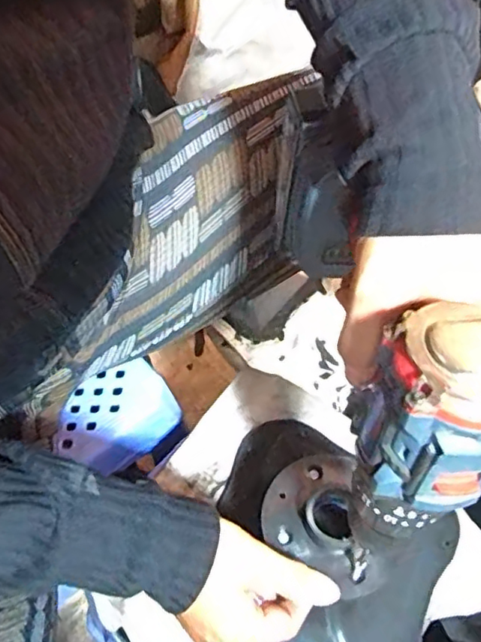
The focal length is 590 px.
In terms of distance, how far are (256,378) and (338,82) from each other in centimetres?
31.8

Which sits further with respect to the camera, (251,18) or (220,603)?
(251,18)

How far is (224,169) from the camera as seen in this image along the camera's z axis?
487 mm

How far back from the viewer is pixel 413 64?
0.828ft

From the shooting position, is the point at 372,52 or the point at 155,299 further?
the point at 155,299

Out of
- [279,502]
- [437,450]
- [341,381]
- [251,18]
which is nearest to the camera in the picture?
[437,450]

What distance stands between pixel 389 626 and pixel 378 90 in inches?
14.19

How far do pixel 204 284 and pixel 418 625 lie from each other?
312 millimetres

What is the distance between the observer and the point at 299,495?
0.403 meters

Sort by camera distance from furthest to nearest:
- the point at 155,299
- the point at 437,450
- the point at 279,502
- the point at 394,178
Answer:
1. the point at 155,299
2. the point at 279,502
3. the point at 394,178
4. the point at 437,450

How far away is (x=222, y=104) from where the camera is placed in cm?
50.6

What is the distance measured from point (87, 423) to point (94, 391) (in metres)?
0.031

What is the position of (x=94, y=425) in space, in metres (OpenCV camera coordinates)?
(-0.131, 0.094, 0.523)

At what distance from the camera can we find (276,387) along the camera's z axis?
0.539 meters

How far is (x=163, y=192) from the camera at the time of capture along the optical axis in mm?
482

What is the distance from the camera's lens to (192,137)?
49.4cm

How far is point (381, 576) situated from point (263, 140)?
0.338 m

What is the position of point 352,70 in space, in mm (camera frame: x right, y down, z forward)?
(50, -112, 267)

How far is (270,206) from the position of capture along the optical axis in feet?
1.602

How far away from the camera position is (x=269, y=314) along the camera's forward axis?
0.923 m

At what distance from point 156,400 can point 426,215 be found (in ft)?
1.165

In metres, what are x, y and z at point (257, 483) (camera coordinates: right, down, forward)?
(0.014, 0.135, 0.483)

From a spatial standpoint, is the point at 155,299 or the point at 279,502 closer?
the point at 279,502
